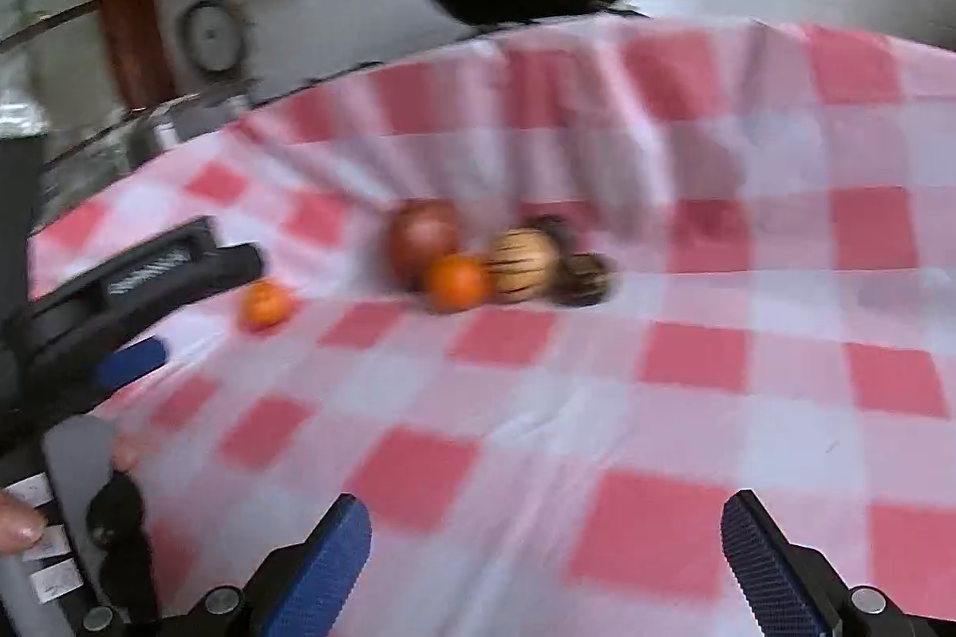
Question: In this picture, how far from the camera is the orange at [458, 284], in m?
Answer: 0.31 meters

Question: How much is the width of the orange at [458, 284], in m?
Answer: 0.04 meters

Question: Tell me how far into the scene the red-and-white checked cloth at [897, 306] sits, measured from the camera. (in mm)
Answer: 244 millimeters

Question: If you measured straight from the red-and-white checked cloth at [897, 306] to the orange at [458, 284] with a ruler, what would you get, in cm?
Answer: 28 centimeters

